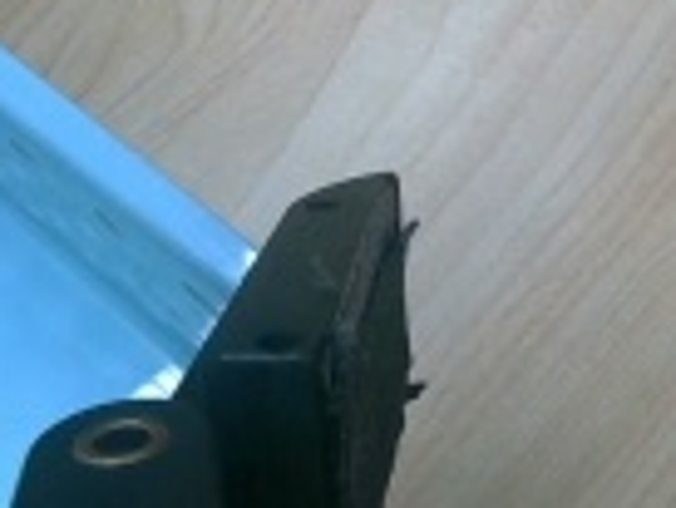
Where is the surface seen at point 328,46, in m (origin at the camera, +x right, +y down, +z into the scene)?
(-0.001, -0.042, 0.224)

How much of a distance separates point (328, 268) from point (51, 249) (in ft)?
0.43

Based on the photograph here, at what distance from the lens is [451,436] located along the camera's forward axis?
0.19 meters

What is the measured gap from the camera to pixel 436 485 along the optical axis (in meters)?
0.18

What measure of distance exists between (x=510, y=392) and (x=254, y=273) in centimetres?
10.5

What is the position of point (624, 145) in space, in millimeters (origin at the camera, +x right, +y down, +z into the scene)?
(56, -21, 204)

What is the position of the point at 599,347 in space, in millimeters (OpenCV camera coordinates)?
(48, 17, 190)

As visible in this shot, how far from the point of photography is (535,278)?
19.7 cm

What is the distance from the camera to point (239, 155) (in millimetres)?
218

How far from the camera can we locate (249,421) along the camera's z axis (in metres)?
0.08

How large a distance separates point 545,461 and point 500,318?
0.03 meters

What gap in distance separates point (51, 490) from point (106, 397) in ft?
0.43

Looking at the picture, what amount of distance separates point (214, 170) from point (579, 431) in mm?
87

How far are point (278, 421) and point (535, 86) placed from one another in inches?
5.76

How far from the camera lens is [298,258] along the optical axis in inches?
3.80

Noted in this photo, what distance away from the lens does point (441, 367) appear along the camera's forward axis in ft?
0.64

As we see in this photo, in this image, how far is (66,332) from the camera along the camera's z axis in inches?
8.21

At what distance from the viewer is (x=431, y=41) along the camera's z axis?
0.724 feet
